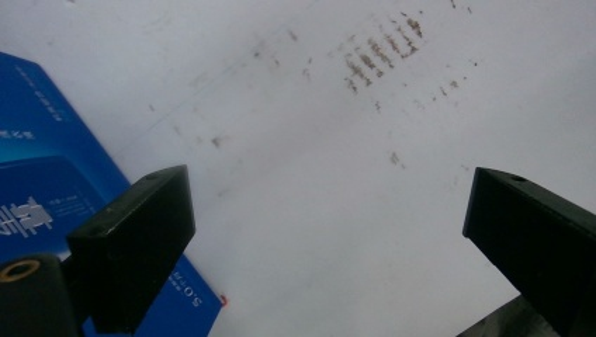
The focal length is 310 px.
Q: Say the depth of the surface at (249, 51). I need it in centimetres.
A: 23.9 centimetres.
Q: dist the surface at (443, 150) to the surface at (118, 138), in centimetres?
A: 26.4 centimetres.
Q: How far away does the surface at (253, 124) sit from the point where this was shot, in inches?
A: 9.6 inches.
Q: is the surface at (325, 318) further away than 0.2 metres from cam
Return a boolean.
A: True
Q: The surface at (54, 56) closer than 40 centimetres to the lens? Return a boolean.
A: True
